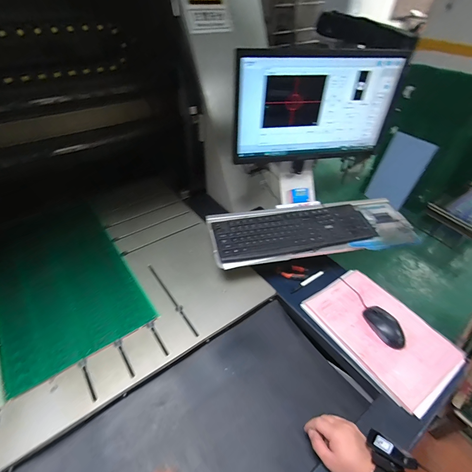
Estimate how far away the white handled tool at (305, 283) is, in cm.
80.8
